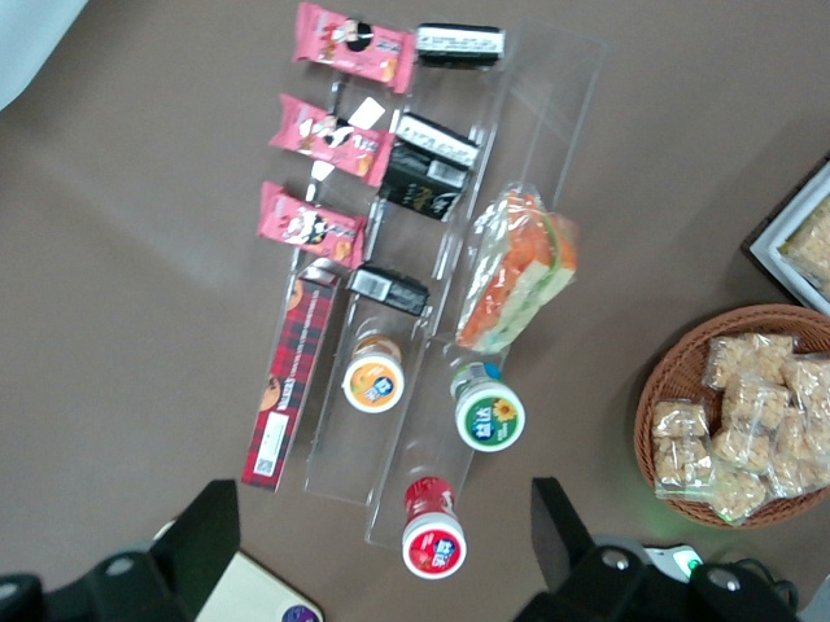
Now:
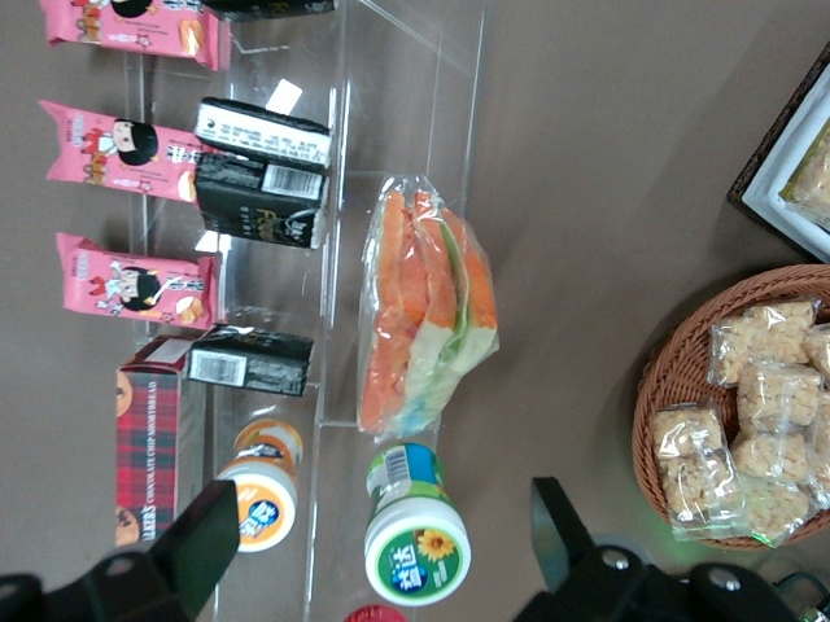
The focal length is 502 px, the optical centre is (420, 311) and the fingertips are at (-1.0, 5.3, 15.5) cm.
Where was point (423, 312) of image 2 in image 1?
[533, 256]
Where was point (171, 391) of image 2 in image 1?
[327, 300]
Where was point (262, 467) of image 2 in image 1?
[388, 357]
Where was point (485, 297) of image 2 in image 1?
[570, 255]
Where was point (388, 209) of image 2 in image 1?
[509, 199]
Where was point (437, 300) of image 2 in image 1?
[541, 251]
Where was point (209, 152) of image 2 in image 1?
[400, 146]
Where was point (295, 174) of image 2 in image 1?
[449, 169]
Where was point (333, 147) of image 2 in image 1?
[478, 157]
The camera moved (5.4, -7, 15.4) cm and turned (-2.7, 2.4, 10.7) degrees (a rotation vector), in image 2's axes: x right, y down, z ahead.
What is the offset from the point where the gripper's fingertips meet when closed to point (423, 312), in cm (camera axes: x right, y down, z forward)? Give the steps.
In image 1: (533, 256)
Lens distortion: small
Without the rotation = (533, 256) rotated by (2.7, -2.4, -10.7) degrees = (498, 214)
Shift in y = 214 - 312 = -98 px
Pixels from centre = 214 - 311 = -97 px
Depth = (focal length · move down - pixels from centre · move ahead) / shift = (502 · (-7) - (-97) · 15.4) / (-98) = (-3514 - (-1493.8)) / (-98) = -2020.2 / (-98) = 20.6 cm
Right of the camera = (x - centre x) · depth / focal length = (423 - 420) · 20.6 / 502 = 0.1 cm
Down from the camera = (y - centre y) · depth / focal length = (312 - 311) · 20.6 / 502 = 0.0 cm
Offset = (right, down, depth) - fingertips = (0.1, 0.0, 20.6) - (-1.0, 5.3, 15.5) = (1.1, -5.3, 5.1) cm
Would the fingertips close on that exact spot? no
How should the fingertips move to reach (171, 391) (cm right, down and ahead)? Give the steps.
In image 1: (327, 300)
Lens distortion: small
Without the rotation = (327, 300) rotated by (2.7, -2.4, -10.7) degrees = (302, 296)
Shift in x = 302 - 171 = 131 px
Pixels from centre = 302 - 420 = -118 px
Depth = (focal length · move right - pixels from centre · move ahead) / shift = (502 · 5.4 - (-118) · 15.4) / 131 = (2710.8 - (-1817.2)) / 131 = 4528 / 131 = 34.6 cm
Right of the camera ≈ -17.3 cm
Down from the camera ≈ 5.6 cm
Offset = (right, down, depth) - fingertips = (-17.3, 5.6, 34.6) - (-1.0, 5.3, 15.5) = (-16.3, 0.3, 19.1) cm
Would the fingertips close on that exact spot? no
